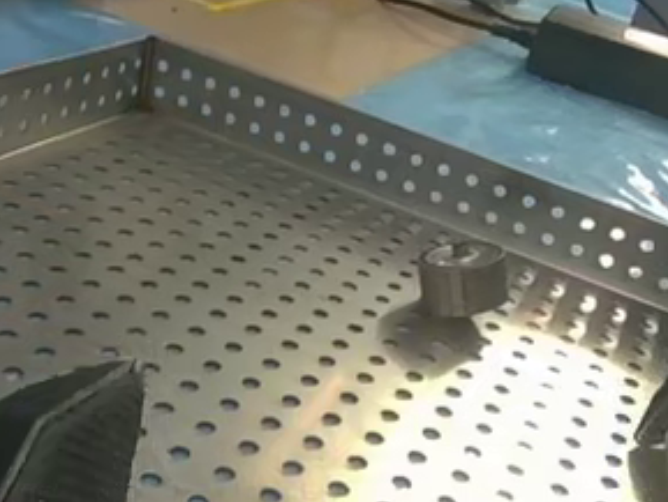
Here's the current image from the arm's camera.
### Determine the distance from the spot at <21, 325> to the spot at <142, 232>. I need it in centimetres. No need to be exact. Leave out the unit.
9

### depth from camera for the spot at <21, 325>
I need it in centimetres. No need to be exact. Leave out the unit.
30

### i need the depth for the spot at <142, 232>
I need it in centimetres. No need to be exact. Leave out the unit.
38

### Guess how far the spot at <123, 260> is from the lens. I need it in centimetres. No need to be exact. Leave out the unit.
36

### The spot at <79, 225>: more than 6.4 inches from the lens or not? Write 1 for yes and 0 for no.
1

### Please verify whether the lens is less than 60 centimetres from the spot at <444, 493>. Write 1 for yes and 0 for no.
1

